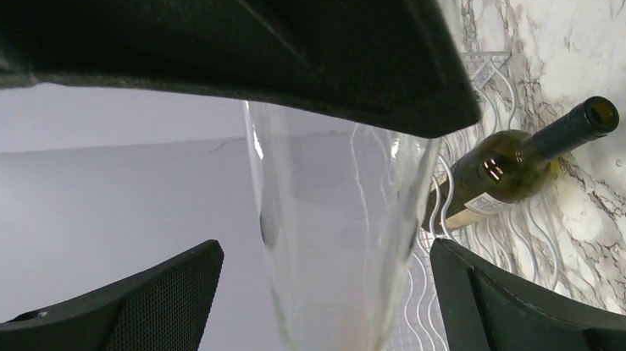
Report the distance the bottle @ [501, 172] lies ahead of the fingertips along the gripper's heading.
16.2cm.

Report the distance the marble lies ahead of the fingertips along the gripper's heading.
20.4cm.

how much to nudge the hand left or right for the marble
22.4cm right.

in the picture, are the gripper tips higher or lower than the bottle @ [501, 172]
Lower.

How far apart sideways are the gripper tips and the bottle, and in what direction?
15.8cm right.

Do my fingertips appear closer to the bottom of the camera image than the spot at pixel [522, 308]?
No.

